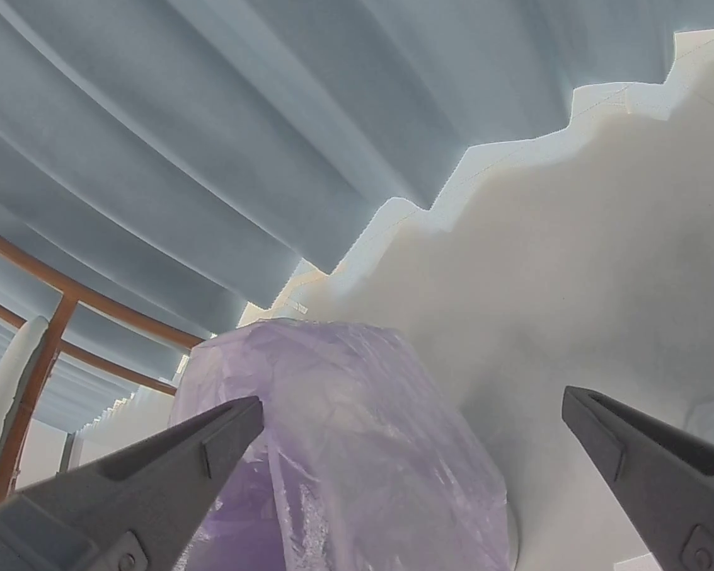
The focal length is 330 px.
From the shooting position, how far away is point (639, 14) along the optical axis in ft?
0.645

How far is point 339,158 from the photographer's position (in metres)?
0.500

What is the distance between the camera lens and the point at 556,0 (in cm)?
23.4

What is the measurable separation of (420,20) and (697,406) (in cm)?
49.4

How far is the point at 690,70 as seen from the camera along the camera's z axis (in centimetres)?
23.2

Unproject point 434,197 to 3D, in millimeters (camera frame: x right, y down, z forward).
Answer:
(119, -136, 481)

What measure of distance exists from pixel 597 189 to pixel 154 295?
2.711 ft

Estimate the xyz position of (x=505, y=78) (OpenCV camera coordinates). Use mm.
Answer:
(180, -260, 328)

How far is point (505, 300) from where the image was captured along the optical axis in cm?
35.8

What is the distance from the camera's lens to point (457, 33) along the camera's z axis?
11.87 inches

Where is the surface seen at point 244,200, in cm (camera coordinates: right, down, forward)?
(-17.4, -12.4, 47.9)

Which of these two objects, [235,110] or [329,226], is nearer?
[235,110]

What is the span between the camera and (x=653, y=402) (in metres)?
0.201

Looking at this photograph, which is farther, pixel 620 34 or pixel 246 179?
pixel 246 179

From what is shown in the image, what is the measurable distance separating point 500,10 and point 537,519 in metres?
0.514

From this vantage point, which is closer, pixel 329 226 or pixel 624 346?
pixel 624 346

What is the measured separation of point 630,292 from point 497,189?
0.819ft

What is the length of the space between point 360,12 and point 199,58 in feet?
0.737

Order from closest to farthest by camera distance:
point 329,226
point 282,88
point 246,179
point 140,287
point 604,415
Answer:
point 604,415
point 282,88
point 246,179
point 329,226
point 140,287

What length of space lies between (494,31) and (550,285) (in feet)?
0.989

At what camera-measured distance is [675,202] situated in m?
0.230

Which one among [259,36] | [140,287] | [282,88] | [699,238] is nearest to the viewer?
[699,238]

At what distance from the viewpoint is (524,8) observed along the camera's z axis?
0.245 metres
